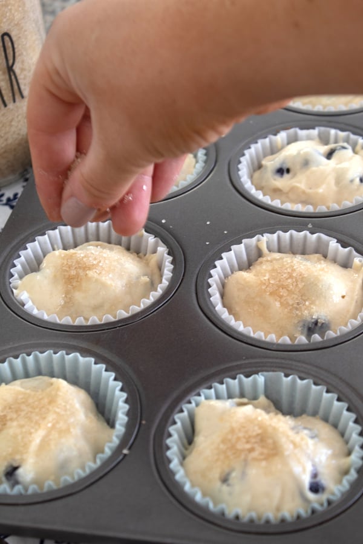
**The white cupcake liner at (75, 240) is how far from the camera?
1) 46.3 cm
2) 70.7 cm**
1)

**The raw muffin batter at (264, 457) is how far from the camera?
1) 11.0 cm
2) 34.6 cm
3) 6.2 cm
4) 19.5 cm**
2)

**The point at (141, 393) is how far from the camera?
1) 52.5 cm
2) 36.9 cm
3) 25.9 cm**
2)

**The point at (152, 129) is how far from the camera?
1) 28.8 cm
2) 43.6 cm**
1)

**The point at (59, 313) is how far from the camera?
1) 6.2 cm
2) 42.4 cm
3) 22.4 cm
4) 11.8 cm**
2)

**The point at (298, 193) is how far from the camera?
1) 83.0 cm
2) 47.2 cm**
2)

